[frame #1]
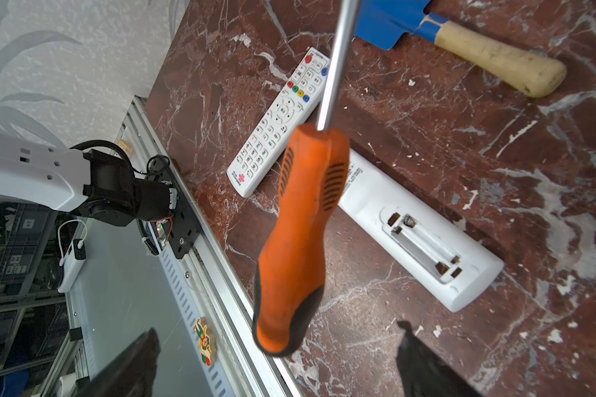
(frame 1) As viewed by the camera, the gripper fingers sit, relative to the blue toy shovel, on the left.
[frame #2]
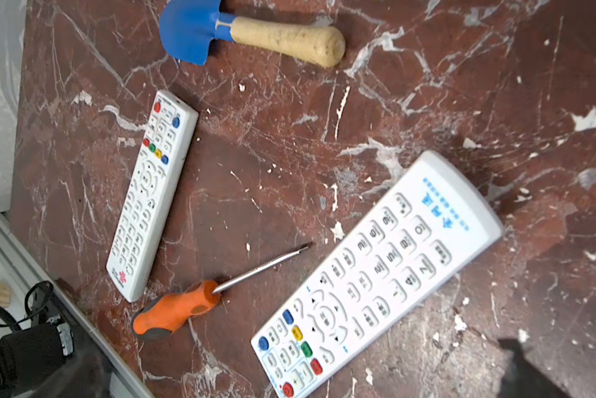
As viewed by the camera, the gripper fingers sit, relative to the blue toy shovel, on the right.
